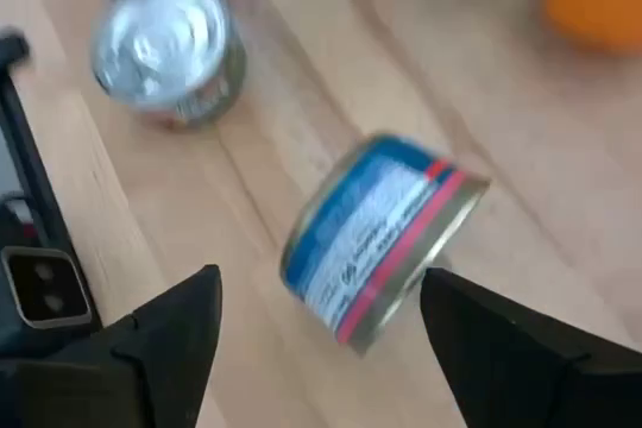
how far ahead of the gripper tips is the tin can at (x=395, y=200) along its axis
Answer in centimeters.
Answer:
1.7 centimeters
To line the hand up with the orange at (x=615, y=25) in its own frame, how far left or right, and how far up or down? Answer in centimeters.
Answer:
right 13.0 centimeters, up 7.4 centimeters
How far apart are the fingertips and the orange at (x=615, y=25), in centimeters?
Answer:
17.2 centimeters
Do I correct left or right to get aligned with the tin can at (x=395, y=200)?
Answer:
right
